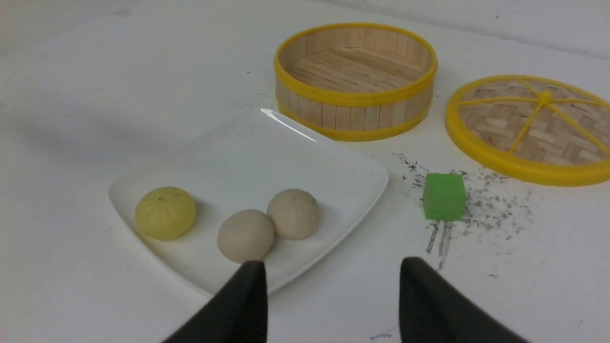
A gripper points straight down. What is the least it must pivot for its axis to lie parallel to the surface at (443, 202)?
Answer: 8 deg.
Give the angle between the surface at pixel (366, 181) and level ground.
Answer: 31 deg.
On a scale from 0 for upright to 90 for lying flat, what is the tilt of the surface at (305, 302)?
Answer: 90 deg.
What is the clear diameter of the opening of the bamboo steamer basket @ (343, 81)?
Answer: 21.0 cm.
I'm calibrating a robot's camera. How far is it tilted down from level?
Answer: 40 deg.
